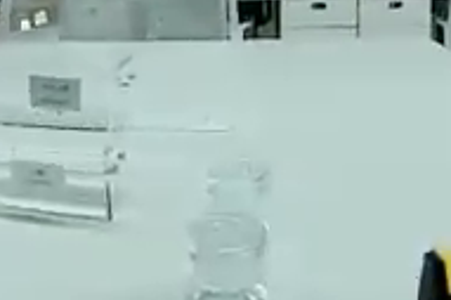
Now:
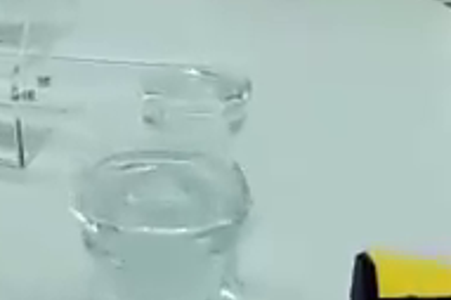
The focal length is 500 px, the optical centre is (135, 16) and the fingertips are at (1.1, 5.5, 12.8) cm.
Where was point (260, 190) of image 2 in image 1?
[284, 228]
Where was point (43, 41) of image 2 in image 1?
[121, 124]
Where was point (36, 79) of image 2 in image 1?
[117, 154]
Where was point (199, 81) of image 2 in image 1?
[237, 171]
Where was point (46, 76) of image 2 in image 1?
[123, 151]
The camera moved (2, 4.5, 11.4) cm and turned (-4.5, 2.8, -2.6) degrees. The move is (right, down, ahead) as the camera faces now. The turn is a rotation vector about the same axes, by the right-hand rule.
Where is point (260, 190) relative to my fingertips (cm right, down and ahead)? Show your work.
Same point in image 1: (284, 228)
Lens distortion: too large to triangulate
Estimated depth ~ 26.1 cm
Right of the camera ~ 7.0 cm
Down from the camera ~ 9.7 cm
From the fingertips = (right, down, depth) - fingertips = (7.0, 9.7, 26.1) - (1.1, 5.5, 12.8) = (5.9, 4.2, 13.3) cm
If I closed now, would that point be between the fingertips? no
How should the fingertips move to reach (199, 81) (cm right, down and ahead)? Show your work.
Same point in image 1: (237, 171)
Lens distortion: too large to triangulate
Estimated depth ~ 16.6 cm
Right of the camera = (x - centre x) * depth / focal length = (199 - 135) * 16.6 / 500 = 2.1 cm
Down from the camera = (y - centre y) * depth / focal length = (81 - 16) * 16.6 / 500 = 2.2 cm
From the fingertips = (right, down, depth) - fingertips = (2.1, 2.2, 16.6) - (1.1, 5.5, 12.8) = (1.0, -3.3, 3.8) cm
If I closed now, would that point be between the fingertips? no
